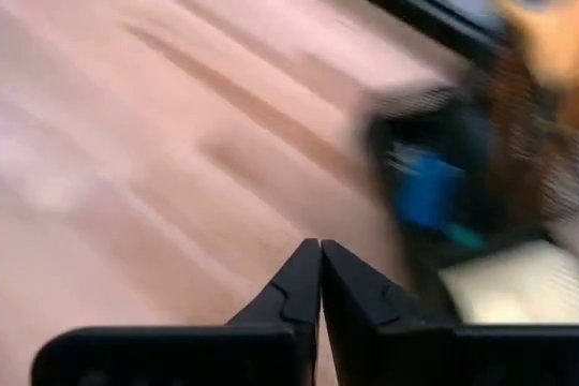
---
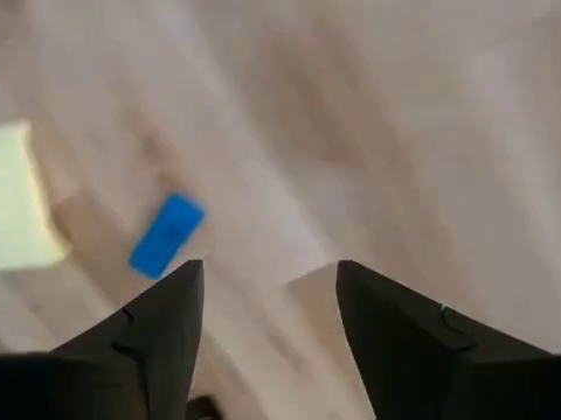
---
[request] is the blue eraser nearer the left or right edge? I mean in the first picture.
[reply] Right
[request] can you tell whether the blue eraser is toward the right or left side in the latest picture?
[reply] Left
